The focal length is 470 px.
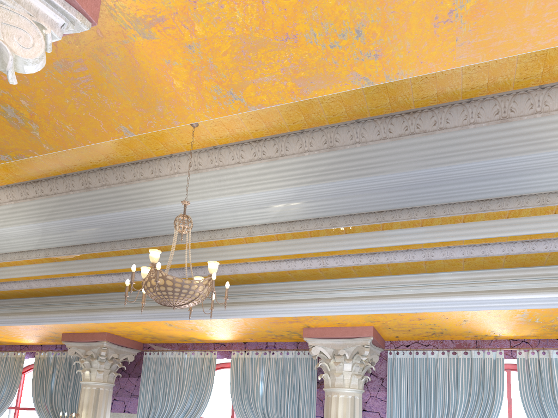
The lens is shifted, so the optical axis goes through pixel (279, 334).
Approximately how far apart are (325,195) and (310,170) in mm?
361

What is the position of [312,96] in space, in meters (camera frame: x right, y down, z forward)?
(0.15, -1.09, 2.14)

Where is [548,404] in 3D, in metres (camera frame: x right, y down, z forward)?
(3.74, 0.97, 6.48)

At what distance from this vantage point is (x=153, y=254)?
4.35 m

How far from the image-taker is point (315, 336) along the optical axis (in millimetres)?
6912

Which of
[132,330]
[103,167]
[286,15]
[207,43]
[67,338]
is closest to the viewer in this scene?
[286,15]

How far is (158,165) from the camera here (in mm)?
5795

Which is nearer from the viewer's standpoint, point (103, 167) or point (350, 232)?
point (350, 232)

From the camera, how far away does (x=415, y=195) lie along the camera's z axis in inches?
204

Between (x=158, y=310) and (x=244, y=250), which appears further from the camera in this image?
(x=158, y=310)

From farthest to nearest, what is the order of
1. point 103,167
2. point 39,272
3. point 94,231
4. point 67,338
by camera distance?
point 67,338, point 39,272, point 94,231, point 103,167

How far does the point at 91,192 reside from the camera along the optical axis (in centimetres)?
628

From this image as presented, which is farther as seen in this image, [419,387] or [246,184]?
[419,387]

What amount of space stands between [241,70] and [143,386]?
7.69m

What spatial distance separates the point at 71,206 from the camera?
6.47 metres

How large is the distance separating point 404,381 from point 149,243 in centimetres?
433

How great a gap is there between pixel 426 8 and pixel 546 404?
618 centimetres

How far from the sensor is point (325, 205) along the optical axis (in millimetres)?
5539

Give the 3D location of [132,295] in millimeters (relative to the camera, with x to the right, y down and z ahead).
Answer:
(-2422, -645, 7696)

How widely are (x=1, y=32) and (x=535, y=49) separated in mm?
1902

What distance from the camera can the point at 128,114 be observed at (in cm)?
235

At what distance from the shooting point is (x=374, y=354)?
7360mm

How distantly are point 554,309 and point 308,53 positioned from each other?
4593 mm
